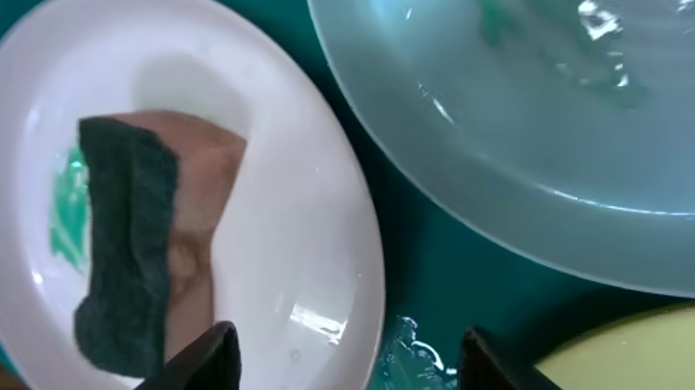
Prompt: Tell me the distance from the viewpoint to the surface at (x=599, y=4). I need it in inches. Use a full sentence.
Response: The range from the camera to the surface at (x=599, y=4) is 4.6 in.

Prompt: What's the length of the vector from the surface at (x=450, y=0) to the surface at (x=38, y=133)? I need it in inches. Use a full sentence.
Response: The straight-line distance between the surface at (x=450, y=0) and the surface at (x=38, y=133) is 6.9 in.

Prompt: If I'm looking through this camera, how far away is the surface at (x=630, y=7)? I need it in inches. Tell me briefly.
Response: The camera depth at the surface at (x=630, y=7) is 4.6 in.

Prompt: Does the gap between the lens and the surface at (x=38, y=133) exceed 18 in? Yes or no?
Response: No

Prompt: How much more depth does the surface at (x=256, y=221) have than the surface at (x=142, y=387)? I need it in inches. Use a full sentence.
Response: Relative to the camera, the surface at (x=256, y=221) is deeper than the surface at (x=142, y=387) by 4.0 in.

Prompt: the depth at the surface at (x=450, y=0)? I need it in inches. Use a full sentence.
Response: The range from the camera to the surface at (x=450, y=0) is 5.1 in.

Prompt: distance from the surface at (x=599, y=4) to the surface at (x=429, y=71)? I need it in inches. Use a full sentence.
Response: From the surface at (x=599, y=4) to the surface at (x=429, y=71) it is 1.8 in.

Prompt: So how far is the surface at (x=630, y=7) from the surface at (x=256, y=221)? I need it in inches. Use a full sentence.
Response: The actual distance between the surface at (x=630, y=7) and the surface at (x=256, y=221) is close to 5.2 in.

